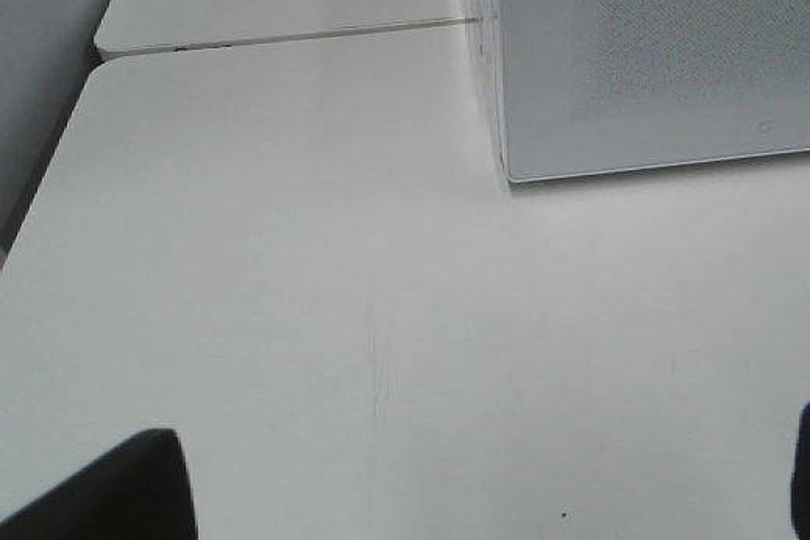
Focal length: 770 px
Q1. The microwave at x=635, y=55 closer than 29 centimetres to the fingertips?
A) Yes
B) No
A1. B

